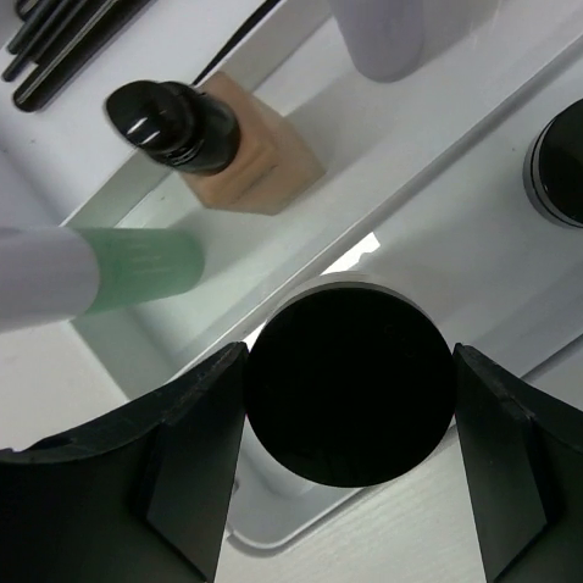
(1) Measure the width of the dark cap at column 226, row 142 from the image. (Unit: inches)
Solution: 0.9 in
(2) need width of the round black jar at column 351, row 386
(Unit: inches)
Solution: 2.3 in
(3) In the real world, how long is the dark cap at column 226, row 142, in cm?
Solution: 3.5 cm
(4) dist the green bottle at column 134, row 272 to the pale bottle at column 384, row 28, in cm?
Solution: 11.8 cm
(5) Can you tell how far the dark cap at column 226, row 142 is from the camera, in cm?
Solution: 13.6 cm
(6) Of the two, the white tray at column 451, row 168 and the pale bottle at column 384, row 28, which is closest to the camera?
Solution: The pale bottle
